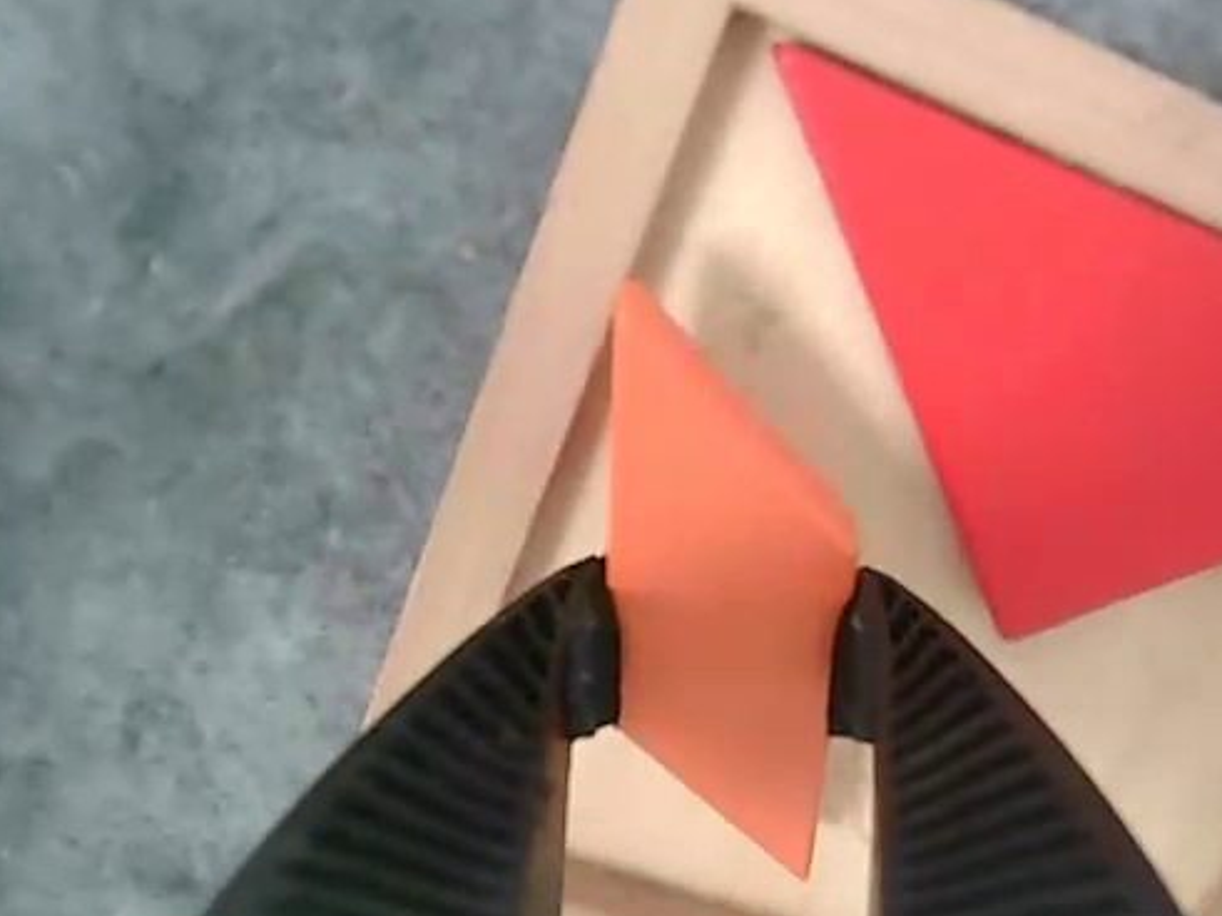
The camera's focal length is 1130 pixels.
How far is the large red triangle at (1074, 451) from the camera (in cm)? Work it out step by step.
Physical span ~ 4.8 cm
Edges: (998, 621), (1180, 217)
Span in pixels = sqrt((1180 - 998)**2 + (621 - 217)**2) = 443 px
Distance = focal length * physical span / span in pixels = 1130 * 4.8 / 443 = 12.2 cm
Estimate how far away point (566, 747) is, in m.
0.101
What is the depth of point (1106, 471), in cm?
12.4
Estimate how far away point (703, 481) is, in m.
0.112
